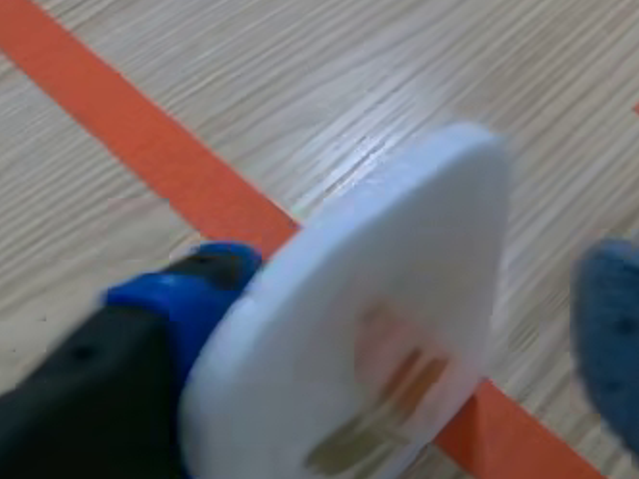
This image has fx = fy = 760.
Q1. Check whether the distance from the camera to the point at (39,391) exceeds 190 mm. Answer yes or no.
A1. no

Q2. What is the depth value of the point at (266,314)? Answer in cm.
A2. It's roughly 9.0 cm from the lens.

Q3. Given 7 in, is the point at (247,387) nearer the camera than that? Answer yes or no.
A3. yes

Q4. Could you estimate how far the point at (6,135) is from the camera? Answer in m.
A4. I'd say 0.219 m.

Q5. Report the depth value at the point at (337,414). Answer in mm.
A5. The point at (337,414) sits about 114 mm away.

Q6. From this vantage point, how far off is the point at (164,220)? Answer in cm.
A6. 20.0 cm or so.

